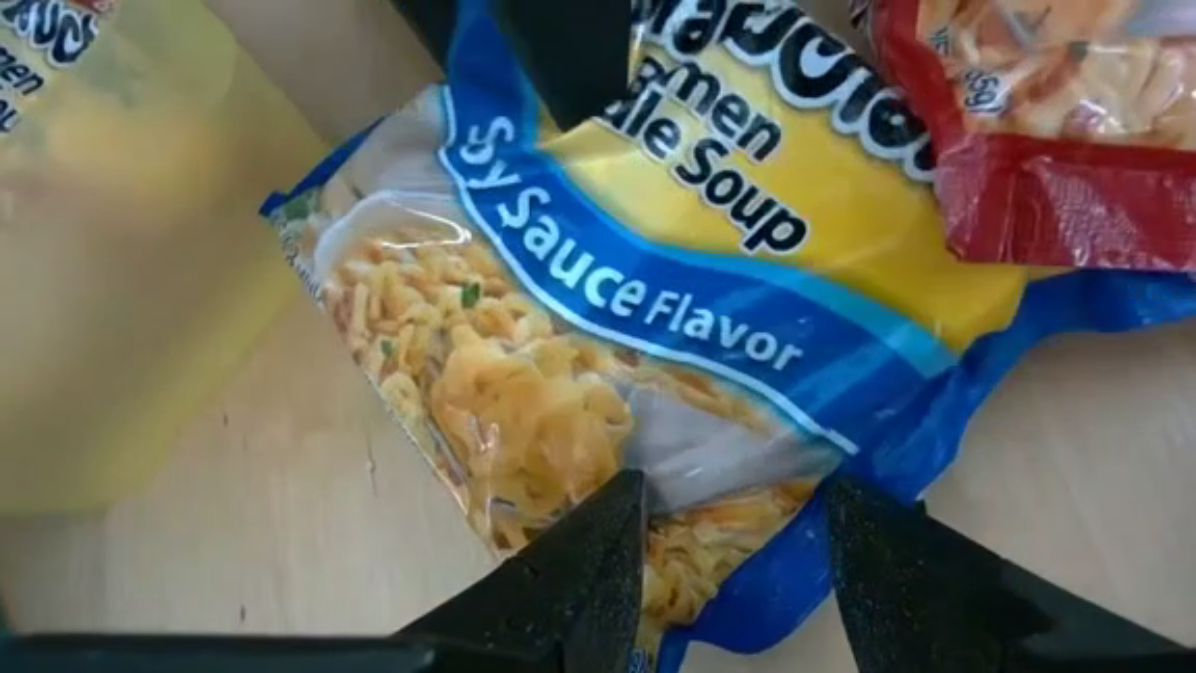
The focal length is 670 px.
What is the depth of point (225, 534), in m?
0.148
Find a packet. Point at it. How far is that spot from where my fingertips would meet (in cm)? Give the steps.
Where the fingertips would meet: pixel (733, 498), depth ≈ 11.0 cm
Packet: pixel (657, 291), depth ≈ 10.8 cm
Ahead = object depth − fingertip depth = 10.8 − 11.0 = -0.2 cm
Right of the fingertips ≈ -1.2 cm
Down from the fingertips ≈ -3.3 cm
Total distance = √(ahead² + right² + down²) = √((-0.2)² + (-1.2)² + (-3.3)²) = 3.5 cm
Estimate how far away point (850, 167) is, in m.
0.103
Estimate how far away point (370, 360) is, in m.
0.120
